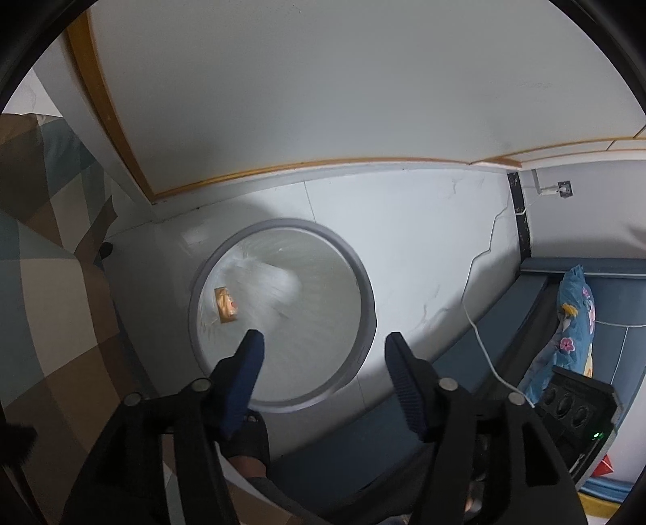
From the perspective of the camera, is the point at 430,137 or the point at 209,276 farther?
the point at 430,137

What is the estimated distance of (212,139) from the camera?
186mm

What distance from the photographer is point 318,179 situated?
0.49 meters

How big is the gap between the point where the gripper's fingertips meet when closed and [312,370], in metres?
0.17

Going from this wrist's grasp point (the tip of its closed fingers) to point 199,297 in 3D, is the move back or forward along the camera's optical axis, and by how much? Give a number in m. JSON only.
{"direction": "forward", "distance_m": 0.063}

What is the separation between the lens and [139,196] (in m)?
0.22

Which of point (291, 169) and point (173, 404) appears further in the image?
point (291, 169)

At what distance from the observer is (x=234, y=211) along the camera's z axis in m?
0.41

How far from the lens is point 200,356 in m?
0.20

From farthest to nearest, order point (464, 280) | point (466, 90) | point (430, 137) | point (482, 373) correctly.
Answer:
point (464, 280) > point (482, 373) > point (430, 137) > point (466, 90)

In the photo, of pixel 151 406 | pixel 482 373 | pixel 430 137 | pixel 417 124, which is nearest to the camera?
pixel 151 406

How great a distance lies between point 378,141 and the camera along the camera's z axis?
325 mm

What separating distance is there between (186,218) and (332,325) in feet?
0.99

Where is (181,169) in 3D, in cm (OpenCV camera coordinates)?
(-15.3, -11.5, 22.2)

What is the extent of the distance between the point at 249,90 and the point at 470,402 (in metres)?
0.20

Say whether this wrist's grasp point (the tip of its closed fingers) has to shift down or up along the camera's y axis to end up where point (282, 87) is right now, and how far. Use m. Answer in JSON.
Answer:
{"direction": "up", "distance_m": 0.168}

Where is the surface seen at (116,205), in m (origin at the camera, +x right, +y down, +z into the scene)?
(-0.352, -0.120, 0.305)

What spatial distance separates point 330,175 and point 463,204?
54.3 cm

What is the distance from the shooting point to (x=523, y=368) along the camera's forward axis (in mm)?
427

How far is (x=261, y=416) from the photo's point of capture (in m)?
0.44

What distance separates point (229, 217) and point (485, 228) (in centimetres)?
92.6

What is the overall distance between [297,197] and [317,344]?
0.29 m

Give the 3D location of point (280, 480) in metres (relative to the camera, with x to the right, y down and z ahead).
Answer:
(-0.086, 0.418, 0.374)

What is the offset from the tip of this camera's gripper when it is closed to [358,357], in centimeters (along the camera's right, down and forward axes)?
(4.2, 6.0, 14.2)

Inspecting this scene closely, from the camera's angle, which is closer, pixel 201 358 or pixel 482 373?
pixel 201 358

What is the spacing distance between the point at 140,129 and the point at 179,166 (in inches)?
3.81

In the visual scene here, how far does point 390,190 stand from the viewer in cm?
57.9
